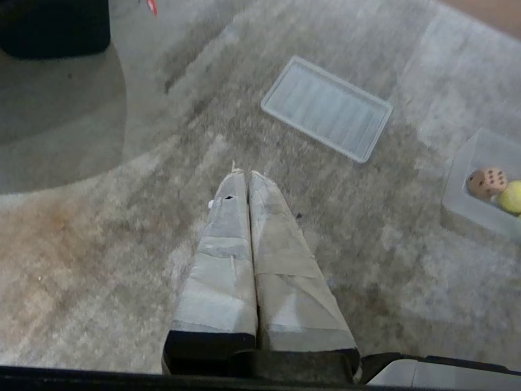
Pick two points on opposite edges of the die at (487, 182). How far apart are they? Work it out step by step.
True size ≈ 6.3 cm
Endpoints: (479, 169), (494, 195)
Size in pixels = √((494 − 479)² + (195 − 169)²) = 30 px
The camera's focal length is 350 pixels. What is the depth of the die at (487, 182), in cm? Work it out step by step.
Depth = focal length × true size ÷ size in pixels = 350 × 6.3 ÷ 30 = 73.5 cm
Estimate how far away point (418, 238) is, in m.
0.719
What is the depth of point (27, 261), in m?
0.657
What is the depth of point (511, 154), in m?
0.743
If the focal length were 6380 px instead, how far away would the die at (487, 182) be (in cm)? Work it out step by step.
Depth = focal length × true size ÷ size in pixels = 6380 × 6.3 ÷ 30 = 1339.8 cm
